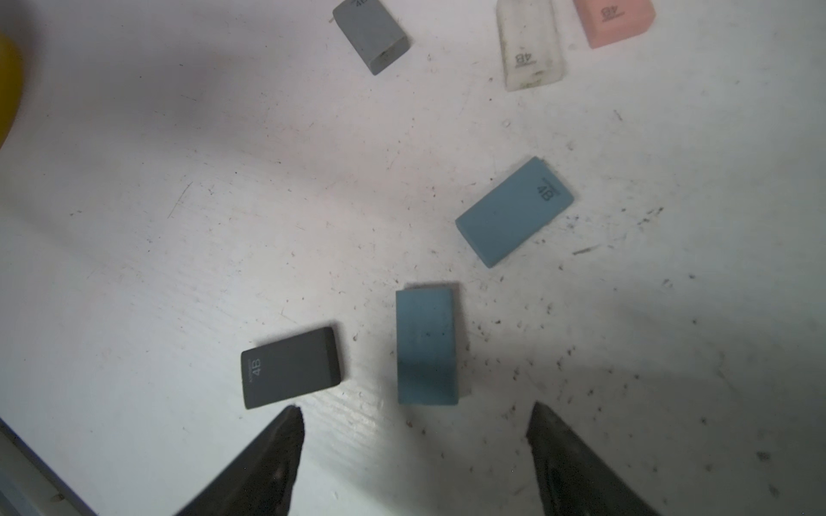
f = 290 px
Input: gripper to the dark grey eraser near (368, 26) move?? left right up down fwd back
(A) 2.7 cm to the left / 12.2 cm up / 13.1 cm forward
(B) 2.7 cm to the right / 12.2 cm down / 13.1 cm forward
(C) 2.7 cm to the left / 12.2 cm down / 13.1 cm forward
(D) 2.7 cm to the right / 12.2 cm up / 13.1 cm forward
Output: A
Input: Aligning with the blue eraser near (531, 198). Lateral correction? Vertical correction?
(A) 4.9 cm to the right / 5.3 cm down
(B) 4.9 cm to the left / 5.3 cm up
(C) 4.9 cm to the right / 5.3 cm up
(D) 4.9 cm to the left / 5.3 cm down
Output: C
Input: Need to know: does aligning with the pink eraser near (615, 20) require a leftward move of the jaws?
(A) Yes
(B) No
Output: B
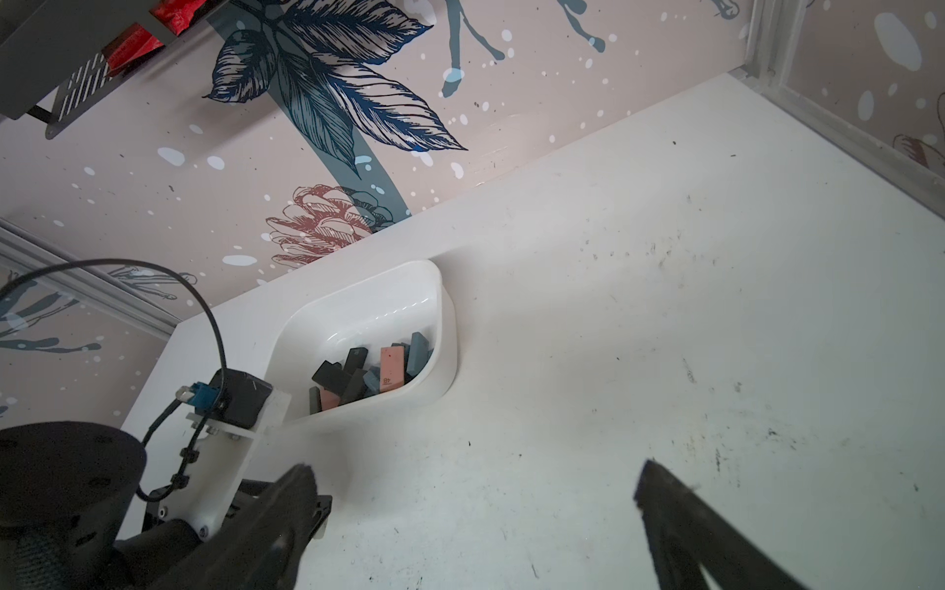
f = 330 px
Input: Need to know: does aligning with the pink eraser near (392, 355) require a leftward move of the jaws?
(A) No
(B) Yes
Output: B
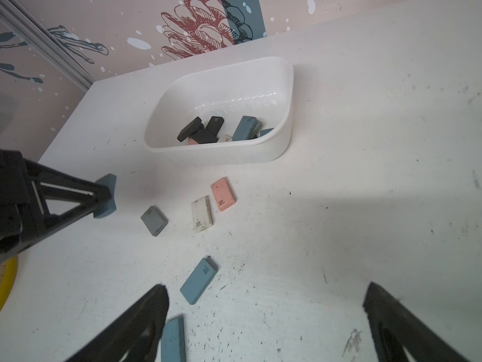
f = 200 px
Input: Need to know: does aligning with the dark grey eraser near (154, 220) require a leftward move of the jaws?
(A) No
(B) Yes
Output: B
